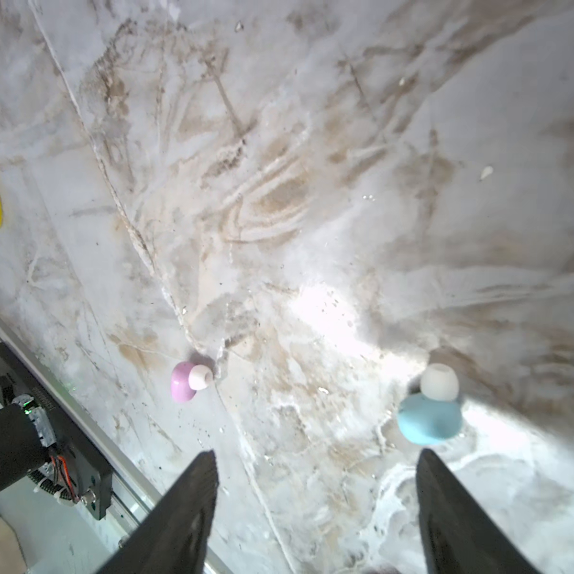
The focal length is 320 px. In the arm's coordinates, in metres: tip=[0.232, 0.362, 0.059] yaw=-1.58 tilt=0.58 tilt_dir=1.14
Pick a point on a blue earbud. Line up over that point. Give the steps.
Blue earbud: pixel (429, 421)
Spot straight below the gripper: (371, 397)
Error right in the picture ~ 0.024 m
Error up in the picture ~ 0.003 m
Picture right, in the arm's axes = (cos(yaw), sin(yaw)) = (cos(-1.58), sin(-1.58)) = (-0.009, -1.000)
Picture up, in the arm's axes = (-sin(yaw), cos(yaw)) = (1.000, -0.009)
Move = error right * picture right + error up * picture up = 0.024 * (-0.009, -1.000) + 0.003 * (1.000, -0.009) = (0.003, -0.024) m
Target = tip + move = (0.232, 0.362) + (0.003, -0.024) = (0.235, 0.338) m
Length of the move = sqrt(0.003**2 + (-0.024)**2) = 0.024 m
Lined up already (within 0.02 m)? 0.024 >= 0.02, so no
